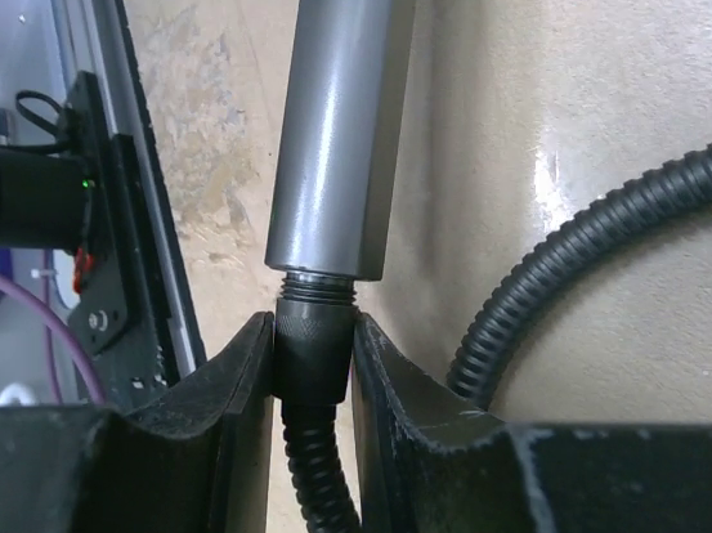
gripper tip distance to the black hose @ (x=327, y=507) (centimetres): 5
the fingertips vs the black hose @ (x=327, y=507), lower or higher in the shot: higher
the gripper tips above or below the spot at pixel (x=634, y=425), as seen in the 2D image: above
